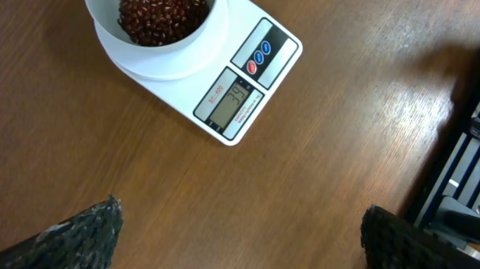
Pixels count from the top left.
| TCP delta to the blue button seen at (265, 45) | 2.3 centimeters to the right; 2.4 centimeters up; 24.4 centimeters forward |
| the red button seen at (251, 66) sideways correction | 0.7 centimeters to the right |
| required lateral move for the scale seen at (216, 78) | left |
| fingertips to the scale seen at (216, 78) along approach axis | 21.8 centimeters |
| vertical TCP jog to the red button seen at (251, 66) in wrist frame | 0.3 centimeters up |
